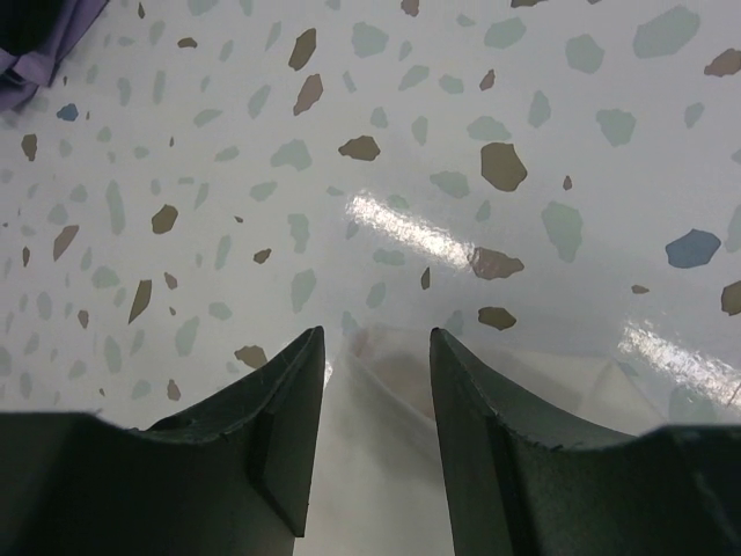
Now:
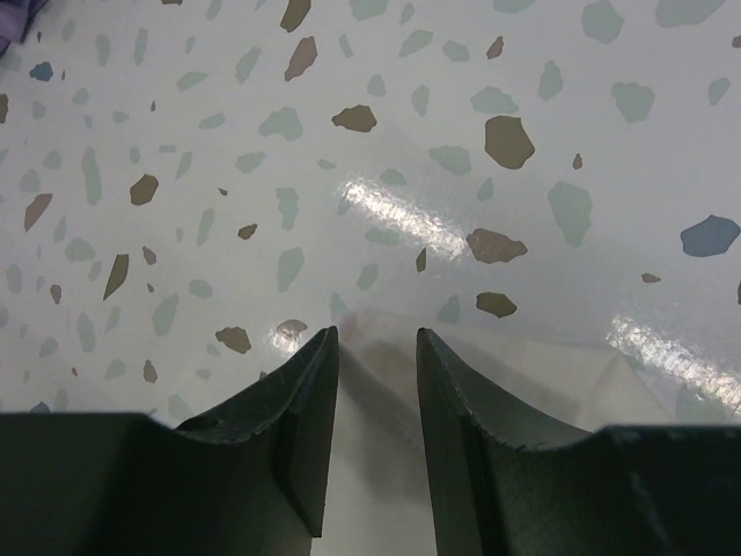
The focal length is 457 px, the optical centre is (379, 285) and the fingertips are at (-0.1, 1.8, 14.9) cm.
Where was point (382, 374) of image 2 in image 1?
[393, 387]
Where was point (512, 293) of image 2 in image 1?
[511, 307]
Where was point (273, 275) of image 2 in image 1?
[288, 296]
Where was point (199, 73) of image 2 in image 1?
[214, 110]
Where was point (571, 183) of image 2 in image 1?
[562, 203]
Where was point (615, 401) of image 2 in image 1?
[612, 406]
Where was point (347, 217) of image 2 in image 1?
[356, 239]
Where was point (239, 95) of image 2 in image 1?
[251, 129]
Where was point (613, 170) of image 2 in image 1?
[600, 190]
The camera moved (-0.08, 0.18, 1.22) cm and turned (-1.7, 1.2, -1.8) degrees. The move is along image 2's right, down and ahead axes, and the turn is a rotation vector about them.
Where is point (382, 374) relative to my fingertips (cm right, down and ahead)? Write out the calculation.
Same point in image 1: (393, 387)
Lens distortion: small
Without the rotation = (393, 387) rotated by (1.7, -1.2, 1.8) degrees = (380, 373)
Disparity in x = 380 - 382 = -2 px, too small to triangulate
Depth ≈ 17.1 cm
Right of the camera = (x - centre x) · depth / focal length = (382 - 379) · 17.1 / 457 = 0.1 cm
Down from the camera = (y - centre y) · depth / focal length = (374 - 285) · 17.1 / 457 = 3.3 cm
From the fingertips = (right, down, depth) - fingertips = (0.1, 3.3, 17.1) - (-0.1, 1.8, 14.9) = (0.2, 1.5, 2.2) cm
Between the fingers? no
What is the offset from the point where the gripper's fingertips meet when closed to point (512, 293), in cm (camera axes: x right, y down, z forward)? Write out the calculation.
Same point in image 1: (511, 307)
Lens distortion: small
Without the rotation = (511, 307) rotated by (1.7, -1.2, 1.8) degrees = (500, 297)
Disparity in x = 500 - 512 = -12 px
Pixels from centre = 500 - 379 = 121 px
Depth = (focal length · move right - pixels from centre · move ahead) / disparity = (457 · (-0.08) - 121 · 1.22) / (-12) = (-36.56 - 147.62) / (-12) = -184.18 / (-12) = 15.3 cm
Right of the camera = (x - centre x) · depth / focal length = (512 - 379) · 15.3 / 457 = 4.5 cm
Down from the camera = (y - centre y) · depth / focal length = (293 - 285) · 15.3 / 457 = 0.3 cm
From the fingertips = (right, down, depth) - fingertips = (4.5, 0.3, 15.3) - (-0.1, 1.8, 14.9) = (4.6, -1.5, 0.4) cm
Between the fingers? maybe
